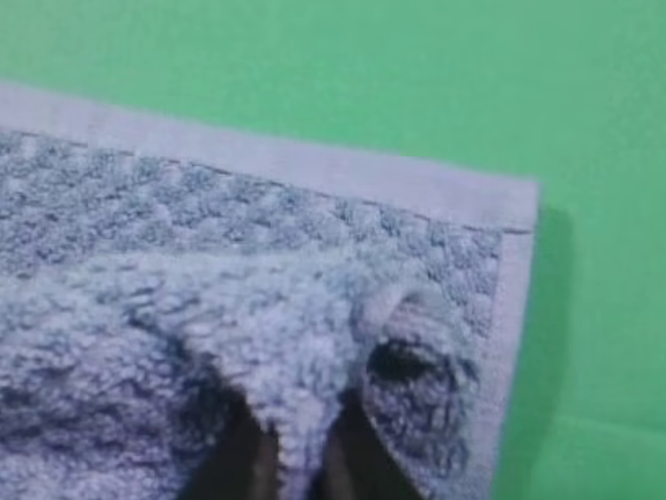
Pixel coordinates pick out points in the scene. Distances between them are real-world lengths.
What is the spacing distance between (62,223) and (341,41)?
0.281ft

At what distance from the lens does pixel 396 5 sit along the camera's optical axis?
21.2cm

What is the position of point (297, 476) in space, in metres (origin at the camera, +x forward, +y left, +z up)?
(0.102, 0.005, -0.028)

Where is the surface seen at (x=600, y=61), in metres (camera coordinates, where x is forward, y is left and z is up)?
(0.214, -0.070, 0.050)

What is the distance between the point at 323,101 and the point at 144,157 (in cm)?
4.9

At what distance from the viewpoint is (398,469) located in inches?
3.71

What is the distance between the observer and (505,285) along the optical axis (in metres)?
0.186

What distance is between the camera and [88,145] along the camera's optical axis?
186mm

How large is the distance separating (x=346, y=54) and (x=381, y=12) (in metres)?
0.015

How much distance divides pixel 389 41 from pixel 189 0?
0.176 feet

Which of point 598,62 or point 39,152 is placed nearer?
point 39,152

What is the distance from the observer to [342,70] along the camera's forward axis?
0.681 feet

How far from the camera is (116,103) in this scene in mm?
201

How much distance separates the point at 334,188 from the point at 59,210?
0.063m

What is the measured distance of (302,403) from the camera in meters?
0.108

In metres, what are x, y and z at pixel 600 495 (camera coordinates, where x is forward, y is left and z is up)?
(0.198, -0.063, -0.058)

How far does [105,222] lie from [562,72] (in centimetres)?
12.3

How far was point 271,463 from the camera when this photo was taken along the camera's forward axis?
95mm

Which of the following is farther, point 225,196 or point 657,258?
point 657,258

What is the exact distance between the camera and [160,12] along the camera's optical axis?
8.10 inches
